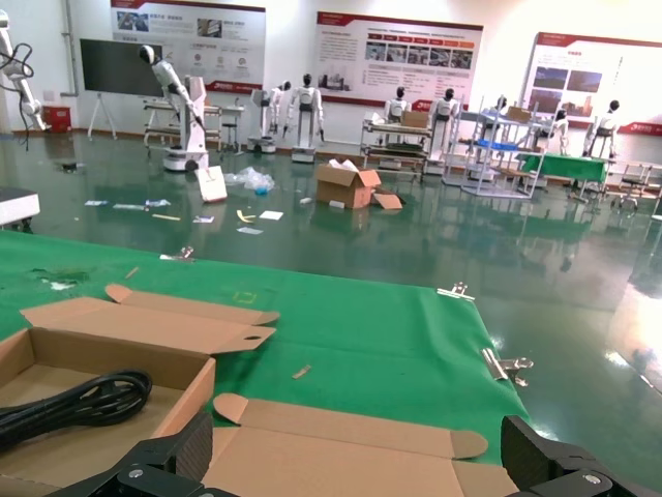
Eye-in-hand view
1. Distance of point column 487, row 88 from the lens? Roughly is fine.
Approximately 20 feet
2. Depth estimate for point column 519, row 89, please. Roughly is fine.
Approximately 20 feet
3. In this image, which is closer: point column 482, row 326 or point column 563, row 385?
Point column 482, row 326
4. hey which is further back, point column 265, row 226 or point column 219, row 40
Point column 219, row 40
